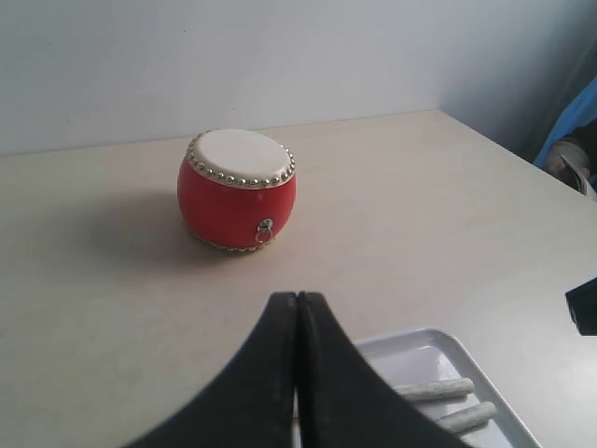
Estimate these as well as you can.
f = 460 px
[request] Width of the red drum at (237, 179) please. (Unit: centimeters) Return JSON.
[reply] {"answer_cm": 13.3}
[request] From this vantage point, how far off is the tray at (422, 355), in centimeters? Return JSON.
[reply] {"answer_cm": 46.4}
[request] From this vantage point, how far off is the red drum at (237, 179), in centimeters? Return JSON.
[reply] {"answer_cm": 47.6}
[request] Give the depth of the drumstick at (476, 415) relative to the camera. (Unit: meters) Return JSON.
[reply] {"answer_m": 0.419}
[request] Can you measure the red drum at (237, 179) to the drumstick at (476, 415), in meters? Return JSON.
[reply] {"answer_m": 0.316}
